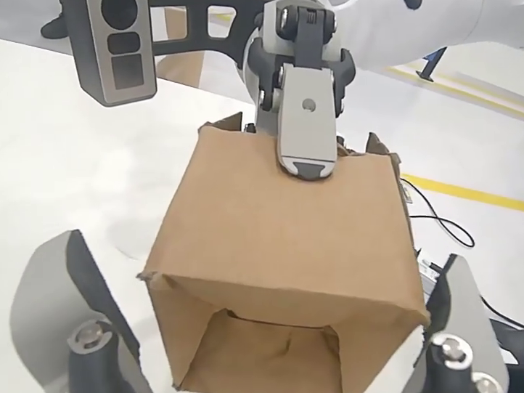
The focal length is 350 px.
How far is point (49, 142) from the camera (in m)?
0.37
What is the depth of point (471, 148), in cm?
236.7
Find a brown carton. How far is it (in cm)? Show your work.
Pixel: (284, 288)
Opposite edges: (153, 247), (420, 282)
Span in the image = sqrt((420 - 153)^2 + (282 - 247)^2) = 269 px
Real span: about 7.8 cm
Depth = focal length * real span / span in the image = 350 * 7.8 / 269 = 10.1 cm
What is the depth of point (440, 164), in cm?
208.7
